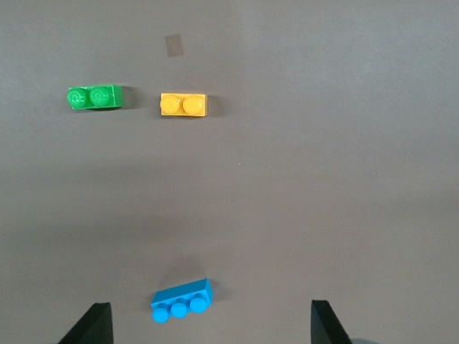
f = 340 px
The vertical direction in the picture that takes the green plastic brick at x=101, y=96 to the blue brick at x=174, y=301 is down.
Direction to move the gripper sideways, toward the yellow block at x=174, y=103: left.
To align with the gripper, the blue brick at x=174, y=301 must be shifted in the image frame to the right.
Moving the yellow block at x=174, y=103 over to the green plastic brick at x=101, y=96 requires a horizontal shift in the frame to the left.
Vertical direction in the photo, the yellow block at x=174, y=103 to the blue brick at x=174, y=301: down.
